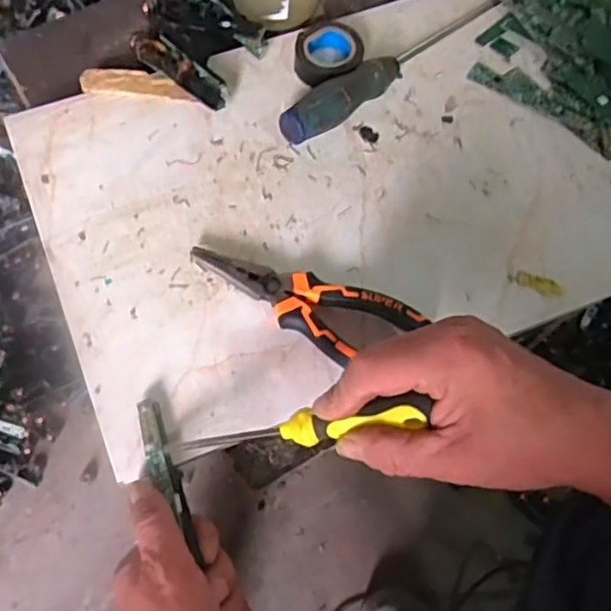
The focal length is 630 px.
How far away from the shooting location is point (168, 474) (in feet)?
1.132

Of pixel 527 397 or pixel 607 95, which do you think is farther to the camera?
pixel 607 95

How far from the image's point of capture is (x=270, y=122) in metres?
0.477

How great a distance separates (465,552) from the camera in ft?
2.525

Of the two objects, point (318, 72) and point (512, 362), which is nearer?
point (512, 362)

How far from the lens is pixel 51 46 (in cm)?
50.0

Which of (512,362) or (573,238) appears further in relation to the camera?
(573,238)

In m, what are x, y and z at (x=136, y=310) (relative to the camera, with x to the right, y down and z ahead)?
(-0.110, 0.003, 0.398)

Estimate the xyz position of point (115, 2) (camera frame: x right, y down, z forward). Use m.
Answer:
(-0.161, -0.256, 0.527)

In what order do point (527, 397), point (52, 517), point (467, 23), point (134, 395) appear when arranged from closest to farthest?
point (527, 397), point (134, 395), point (467, 23), point (52, 517)

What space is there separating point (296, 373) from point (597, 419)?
0.173m

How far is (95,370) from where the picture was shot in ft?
1.233

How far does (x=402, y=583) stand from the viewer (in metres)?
0.753

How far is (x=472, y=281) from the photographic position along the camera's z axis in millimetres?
440

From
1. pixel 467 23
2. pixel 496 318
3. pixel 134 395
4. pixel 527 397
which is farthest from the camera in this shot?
pixel 467 23

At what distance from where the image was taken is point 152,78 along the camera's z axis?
0.477m

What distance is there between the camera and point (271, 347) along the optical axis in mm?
402

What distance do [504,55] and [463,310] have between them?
0.228 meters

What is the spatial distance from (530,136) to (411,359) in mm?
288

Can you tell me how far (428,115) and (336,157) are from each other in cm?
8.1

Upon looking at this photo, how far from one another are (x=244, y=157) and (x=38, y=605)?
59.1cm

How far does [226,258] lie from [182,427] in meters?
0.116

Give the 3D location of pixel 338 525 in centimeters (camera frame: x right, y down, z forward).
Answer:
(4.0, 27.6, 78.9)
